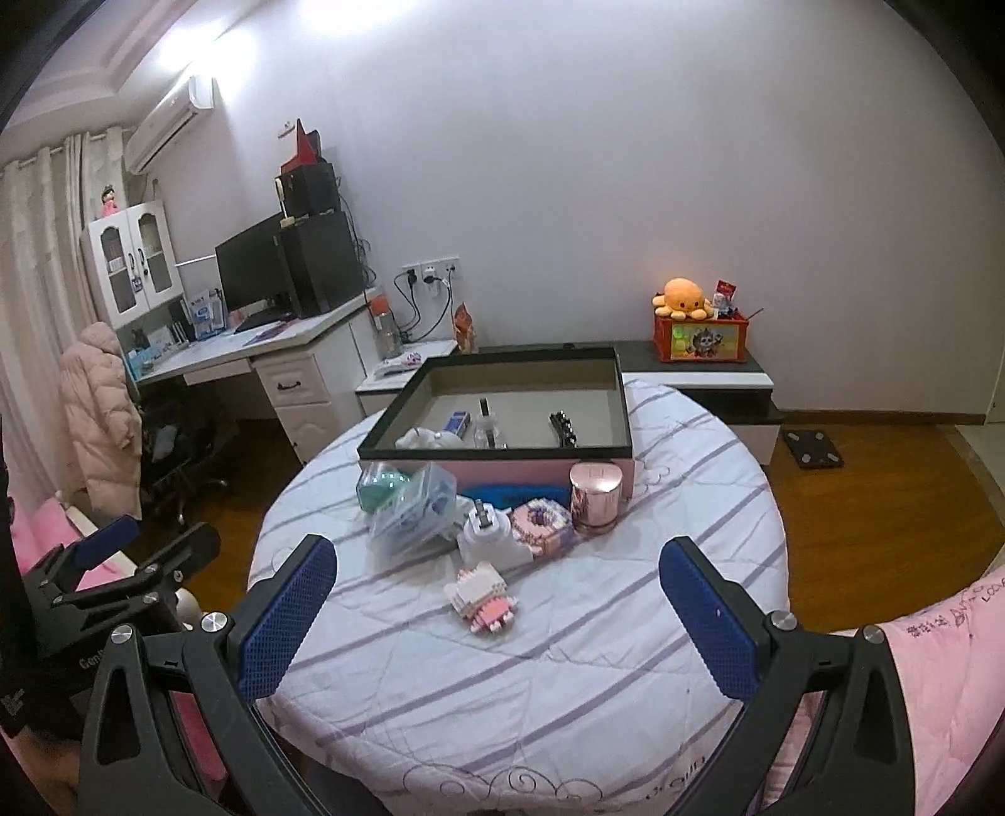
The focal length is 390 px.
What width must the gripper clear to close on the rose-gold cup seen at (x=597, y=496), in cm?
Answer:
~4.3 centimeters
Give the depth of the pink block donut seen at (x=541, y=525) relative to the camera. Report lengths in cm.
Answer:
~32.6 centimeters
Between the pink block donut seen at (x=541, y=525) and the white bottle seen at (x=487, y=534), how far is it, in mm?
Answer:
~60 millimeters
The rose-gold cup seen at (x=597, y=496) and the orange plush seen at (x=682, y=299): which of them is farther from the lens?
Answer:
The orange plush
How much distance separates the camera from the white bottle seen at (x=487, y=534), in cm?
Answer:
~28.7 centimeters
